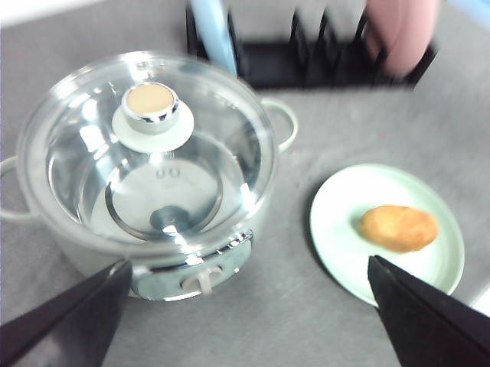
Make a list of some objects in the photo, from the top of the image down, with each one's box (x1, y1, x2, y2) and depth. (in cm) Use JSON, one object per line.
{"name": "light blue plate", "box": [191, 0, 237, 76], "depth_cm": 44.4}
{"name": "black dish rack", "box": [186, 6, 436, 89], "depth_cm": 61.9}
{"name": "pot with glass lid", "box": [0, 51, 297, 300], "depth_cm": 38.8}
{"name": "light green plate", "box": [310, 164, 464, 306], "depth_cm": 49.4}
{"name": "brown bread roll", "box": [360, 205, 438, 252], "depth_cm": 42.9}

